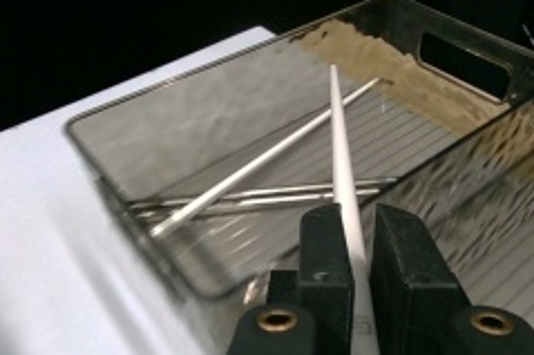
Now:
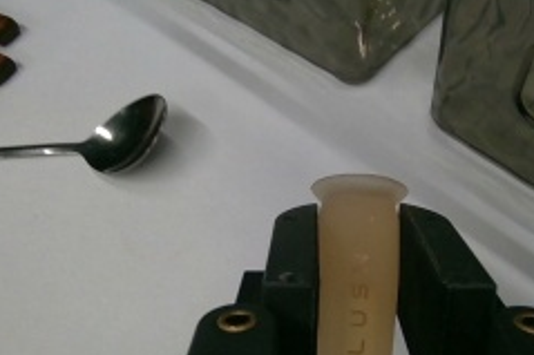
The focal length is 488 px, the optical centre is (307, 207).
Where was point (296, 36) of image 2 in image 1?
out of view
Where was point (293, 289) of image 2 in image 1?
on the gripper
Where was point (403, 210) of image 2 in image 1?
on the gripper
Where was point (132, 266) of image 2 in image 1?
out of view
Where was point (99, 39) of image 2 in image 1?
out of view
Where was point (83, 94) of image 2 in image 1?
out of view
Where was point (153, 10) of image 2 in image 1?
out of view
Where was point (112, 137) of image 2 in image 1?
out of view
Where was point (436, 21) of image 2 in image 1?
out of view
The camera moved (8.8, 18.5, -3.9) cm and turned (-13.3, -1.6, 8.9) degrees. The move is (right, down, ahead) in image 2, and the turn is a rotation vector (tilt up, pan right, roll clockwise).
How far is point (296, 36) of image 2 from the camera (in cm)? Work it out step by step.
Same point in image 1: out of view, so can't triangulate
Depth ≈ 21.8 cm
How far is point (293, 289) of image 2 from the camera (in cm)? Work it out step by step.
Same point in image 1: it moves with the camera, so can't triangulate
Depth ≈ 7.0 cm
